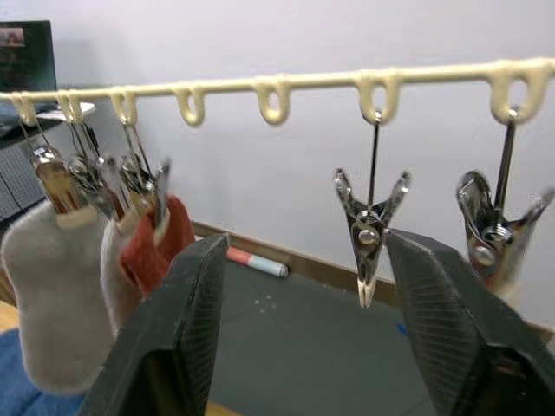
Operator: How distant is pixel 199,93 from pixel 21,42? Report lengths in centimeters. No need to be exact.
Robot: approx. 124 centimeters
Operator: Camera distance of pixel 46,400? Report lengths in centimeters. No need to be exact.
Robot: approx. 27 centimeters
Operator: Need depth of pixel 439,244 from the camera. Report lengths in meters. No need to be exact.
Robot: approx. 0.09 meters
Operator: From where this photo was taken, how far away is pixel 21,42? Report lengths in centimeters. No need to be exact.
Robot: approx. 104 centimeters
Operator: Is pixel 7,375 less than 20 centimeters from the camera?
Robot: no
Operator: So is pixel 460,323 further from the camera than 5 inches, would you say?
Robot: no
